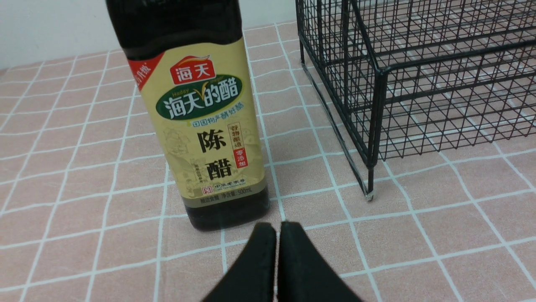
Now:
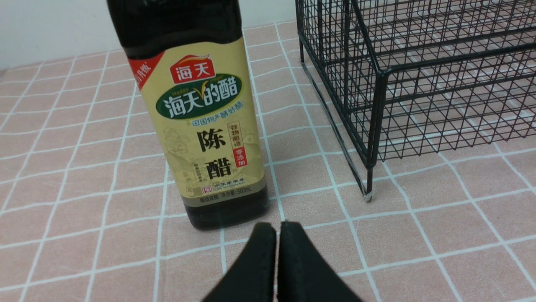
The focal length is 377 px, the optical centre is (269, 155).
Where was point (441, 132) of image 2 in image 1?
[442, 131]
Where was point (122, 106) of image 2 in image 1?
[122, 106]
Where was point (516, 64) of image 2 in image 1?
[517, 63]
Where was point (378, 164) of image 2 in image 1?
[379, 164]
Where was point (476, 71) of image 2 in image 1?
[476, 70]
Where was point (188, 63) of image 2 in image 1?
[188, 64]
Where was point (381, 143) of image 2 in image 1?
[381, 143]
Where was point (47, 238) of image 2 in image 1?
[47, 238]
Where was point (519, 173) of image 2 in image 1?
[520, 174]
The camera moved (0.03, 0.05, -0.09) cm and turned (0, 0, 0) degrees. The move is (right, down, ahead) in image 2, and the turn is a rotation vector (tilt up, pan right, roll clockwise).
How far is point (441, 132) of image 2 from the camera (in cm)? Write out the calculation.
Same point in image 1: (442, 131)
Lens distortion: small
With the camera's turn undone = (442, 131) rotated by (0, 0, 0) degrees = (442, 131)
Shift in x = 442 - 441 = 1 px, too small to triangulate
Depth: about 33.8 cm
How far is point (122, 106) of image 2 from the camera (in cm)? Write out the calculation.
Same point in image 1: (122, 106)
Lens distortion: small
With the camera's turn undone = (122, 106) rotated by (0, 0, 0) degrees = (122, 106)
Shift in x = 122 - 122 = 0 px, too small to triangulate
Depth: about 44.1 cm
